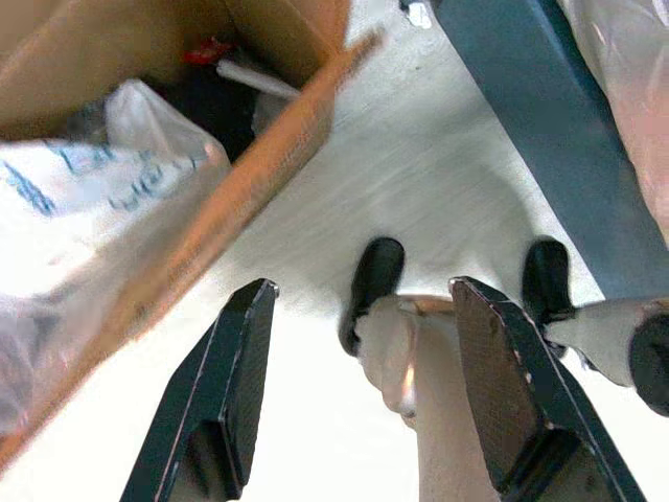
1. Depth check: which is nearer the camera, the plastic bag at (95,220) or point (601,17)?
the plastic bag at (95,220)
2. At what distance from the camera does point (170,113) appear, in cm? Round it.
43 centimetres
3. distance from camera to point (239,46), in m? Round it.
0.57 metres
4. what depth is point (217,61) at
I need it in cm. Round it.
54 centimetres
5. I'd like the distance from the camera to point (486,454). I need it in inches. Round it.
3 inches
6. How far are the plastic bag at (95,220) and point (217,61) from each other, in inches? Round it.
12 inches
